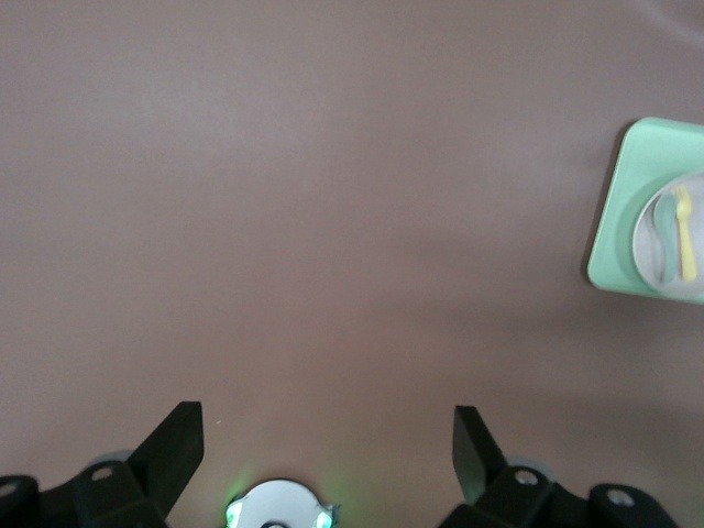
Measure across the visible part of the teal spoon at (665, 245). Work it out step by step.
Actual size ≈ 14.3 cm
Opposite edges: (664, 194), (666, 283)
Size in pixels = √((666 - 664)² + (283 - 194)²) = 89 px
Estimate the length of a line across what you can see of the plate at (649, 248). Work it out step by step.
Actual size ≈ 18.2 cm
Opposite edges: (668, 183), (668, 296)
Size in pixels = 296 - 183 = 113 px
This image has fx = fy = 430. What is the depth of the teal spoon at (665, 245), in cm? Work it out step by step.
Distance from the camera = focal length · actual size / size in pixels = 430 · 14.3 / 89 = 69.1 cm
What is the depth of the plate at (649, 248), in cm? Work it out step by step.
Distance from the camera = focal length · actual size / size in pixels = 430 · 18.2 / 113 = 69.3 cm
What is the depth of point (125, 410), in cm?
72.3
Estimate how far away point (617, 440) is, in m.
0.764
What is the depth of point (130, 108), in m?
0.620
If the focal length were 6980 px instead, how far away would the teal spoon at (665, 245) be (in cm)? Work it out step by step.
Distance from the camera = focal length · actual size / size in pixels = 6980 · 14.3 / 89 = 1121.5 cm
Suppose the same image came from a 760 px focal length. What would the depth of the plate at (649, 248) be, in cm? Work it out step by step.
Distance from the camera = focal length · actual size / size in pixels = 760 · 18.2 / 113 = 122.4 cm
